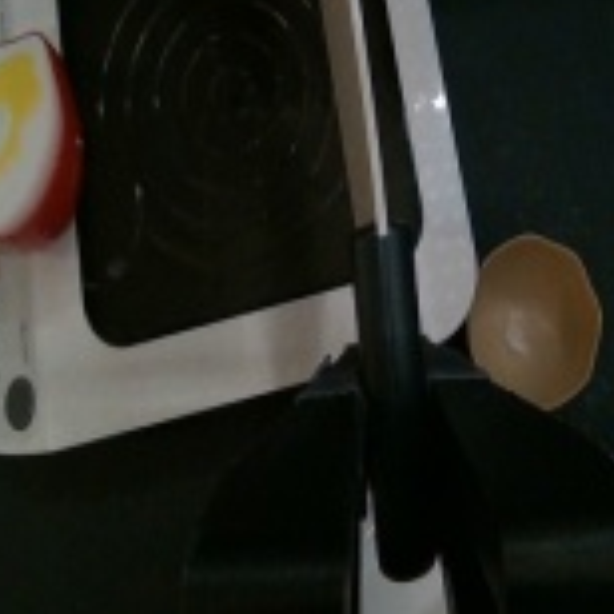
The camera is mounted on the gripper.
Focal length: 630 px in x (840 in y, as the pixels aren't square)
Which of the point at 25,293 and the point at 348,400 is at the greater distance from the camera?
That's the point at 25,293.
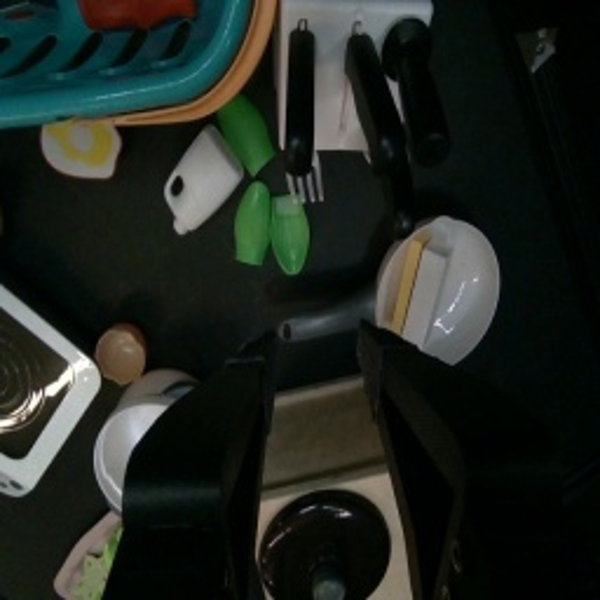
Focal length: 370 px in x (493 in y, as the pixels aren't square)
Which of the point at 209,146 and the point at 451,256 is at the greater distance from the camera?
That's the point at 451,256.
